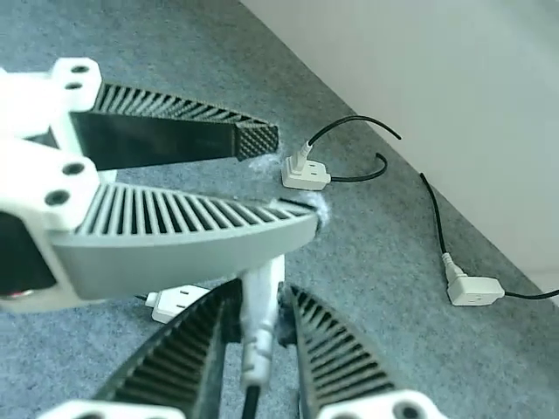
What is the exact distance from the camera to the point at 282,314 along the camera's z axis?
0.376ft

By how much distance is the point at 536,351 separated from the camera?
0.453 metres

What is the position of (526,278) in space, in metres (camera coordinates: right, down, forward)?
(0.311, 0.090, 0.521)

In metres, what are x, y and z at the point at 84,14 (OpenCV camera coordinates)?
(-0.260, -0.247, 0.497)

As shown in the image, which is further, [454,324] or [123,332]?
[454,324]

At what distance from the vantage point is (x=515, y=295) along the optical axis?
49.1 cm

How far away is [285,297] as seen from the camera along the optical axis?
117 millimetres

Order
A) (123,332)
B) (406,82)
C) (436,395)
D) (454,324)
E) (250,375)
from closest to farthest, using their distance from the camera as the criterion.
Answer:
(250,375) → (123,332) → (436,395) → (454,324) → (406,82)

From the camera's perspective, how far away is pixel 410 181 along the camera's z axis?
54.9 cm

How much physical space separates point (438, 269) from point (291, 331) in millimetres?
403

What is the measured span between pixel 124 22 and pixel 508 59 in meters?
0.463

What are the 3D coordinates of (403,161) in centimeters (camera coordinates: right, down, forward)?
(16.4, -6.9, 56.9)

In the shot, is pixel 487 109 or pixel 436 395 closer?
pixel 436 395

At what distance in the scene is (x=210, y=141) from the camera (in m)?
0.158

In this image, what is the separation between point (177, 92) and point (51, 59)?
0.451 feet

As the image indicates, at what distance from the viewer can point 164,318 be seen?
31.2 cm

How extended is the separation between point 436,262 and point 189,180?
305 mm

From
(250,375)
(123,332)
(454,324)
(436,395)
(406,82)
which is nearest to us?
(250,375)

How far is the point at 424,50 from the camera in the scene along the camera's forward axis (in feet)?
1.512

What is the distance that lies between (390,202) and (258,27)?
35.3cm

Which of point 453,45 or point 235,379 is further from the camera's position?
point 453,45

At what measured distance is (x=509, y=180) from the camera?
0.459 metres

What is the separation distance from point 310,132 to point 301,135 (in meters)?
0.017
